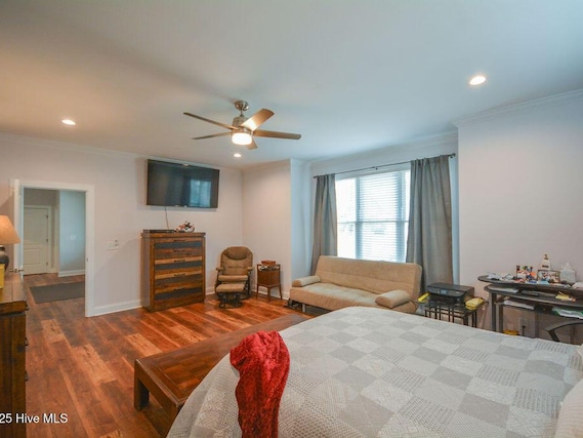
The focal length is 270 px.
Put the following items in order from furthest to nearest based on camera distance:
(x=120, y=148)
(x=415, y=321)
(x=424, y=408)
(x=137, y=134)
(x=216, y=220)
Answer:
(x=216, y=220) > (x=120, y=148) > (x=137, y=134) > (x=415, y=321) > (x=424, y=408)

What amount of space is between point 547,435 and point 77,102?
13.0 feet

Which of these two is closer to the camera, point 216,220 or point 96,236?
point 96,236

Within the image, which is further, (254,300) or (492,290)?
(254,300)

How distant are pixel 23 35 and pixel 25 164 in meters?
2.91

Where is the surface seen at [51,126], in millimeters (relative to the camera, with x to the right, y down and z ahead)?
(-2940, -1133, 3449)

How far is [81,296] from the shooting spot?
554 cm

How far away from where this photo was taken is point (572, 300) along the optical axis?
224cm

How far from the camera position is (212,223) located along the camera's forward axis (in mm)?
5788

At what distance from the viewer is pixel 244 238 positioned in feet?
20.3

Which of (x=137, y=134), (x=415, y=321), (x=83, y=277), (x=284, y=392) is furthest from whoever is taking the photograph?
(x=83, y=277)

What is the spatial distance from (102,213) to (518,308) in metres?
5.64

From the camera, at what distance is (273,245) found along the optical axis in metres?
5.51

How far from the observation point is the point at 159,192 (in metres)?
4.95

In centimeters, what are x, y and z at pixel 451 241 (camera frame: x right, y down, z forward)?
(213, 30, 355)

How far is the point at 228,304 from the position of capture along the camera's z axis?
488 centimetres

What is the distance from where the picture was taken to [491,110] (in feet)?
9.37

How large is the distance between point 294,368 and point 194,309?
12.3 ft

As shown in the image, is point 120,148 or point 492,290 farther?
point 120,148

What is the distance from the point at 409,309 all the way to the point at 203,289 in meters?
3.54

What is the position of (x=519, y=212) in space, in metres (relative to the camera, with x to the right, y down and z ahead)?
(2.38, -0.06, 2.75)

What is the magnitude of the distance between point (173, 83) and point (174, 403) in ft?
7.91

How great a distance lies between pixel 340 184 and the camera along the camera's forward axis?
504cm
